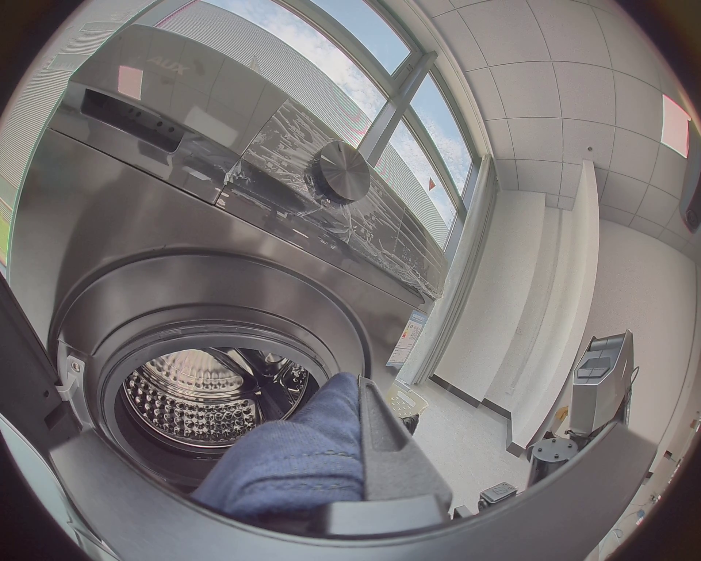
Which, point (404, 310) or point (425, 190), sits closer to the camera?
point (404, 310)

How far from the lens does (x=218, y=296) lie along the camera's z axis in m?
0.142

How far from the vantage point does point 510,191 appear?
6.646 feet

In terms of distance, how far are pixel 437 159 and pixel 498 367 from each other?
7.270ft

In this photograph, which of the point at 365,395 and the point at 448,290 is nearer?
the point at 365,395

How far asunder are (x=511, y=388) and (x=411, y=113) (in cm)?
285.2

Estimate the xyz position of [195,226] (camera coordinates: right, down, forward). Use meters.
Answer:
(-0.112, -0.039, 0.111)

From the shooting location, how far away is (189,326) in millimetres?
128

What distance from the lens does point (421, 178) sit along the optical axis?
4.545ft

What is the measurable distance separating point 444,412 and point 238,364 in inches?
70.11

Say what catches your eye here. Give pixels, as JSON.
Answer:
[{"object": "drum", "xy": [190, 402]}, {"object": "blue cloth", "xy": [299, 453]}]

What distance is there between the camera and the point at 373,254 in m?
0.213

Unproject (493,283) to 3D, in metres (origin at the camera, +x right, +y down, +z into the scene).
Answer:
(1.725, 0.042, 1.944)

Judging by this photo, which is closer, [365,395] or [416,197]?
[365,395]

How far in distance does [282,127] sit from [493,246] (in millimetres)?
2715

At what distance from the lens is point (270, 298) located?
0.171 meters

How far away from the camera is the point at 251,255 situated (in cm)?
14.4

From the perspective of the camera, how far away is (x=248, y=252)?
0.464ft
